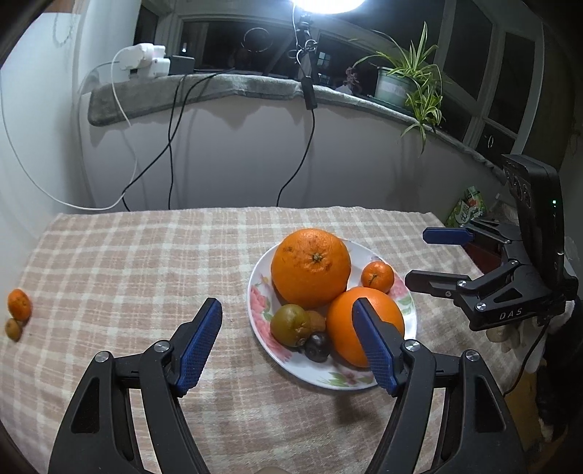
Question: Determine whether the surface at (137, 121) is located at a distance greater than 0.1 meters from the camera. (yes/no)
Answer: Yes.

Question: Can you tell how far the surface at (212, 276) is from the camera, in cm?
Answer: 23.9 centimeters.

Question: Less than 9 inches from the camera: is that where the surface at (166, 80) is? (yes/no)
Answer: No.

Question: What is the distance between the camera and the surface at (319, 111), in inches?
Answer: 15.9 inches.

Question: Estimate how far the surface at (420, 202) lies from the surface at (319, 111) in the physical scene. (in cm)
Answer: 48.6 centimeters.

